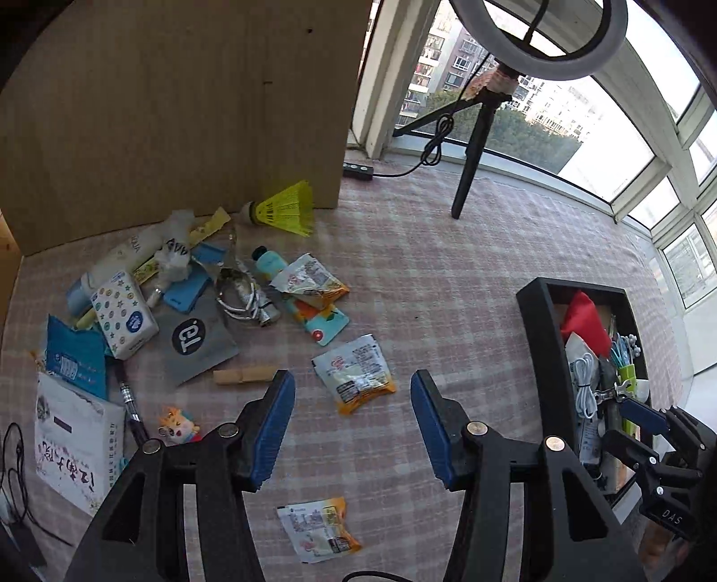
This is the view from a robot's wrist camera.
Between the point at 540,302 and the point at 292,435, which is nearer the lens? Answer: the point at 292,435
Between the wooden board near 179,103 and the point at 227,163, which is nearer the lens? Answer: the wooden board near 179,103
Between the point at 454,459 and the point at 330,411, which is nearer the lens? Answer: the point at 454,459
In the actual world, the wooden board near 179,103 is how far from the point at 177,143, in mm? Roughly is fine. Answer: 43 mm
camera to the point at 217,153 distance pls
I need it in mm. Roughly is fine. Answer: 220 mm
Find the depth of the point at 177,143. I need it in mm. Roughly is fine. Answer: 195 mm
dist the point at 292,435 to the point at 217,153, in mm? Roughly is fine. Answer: 273 mm
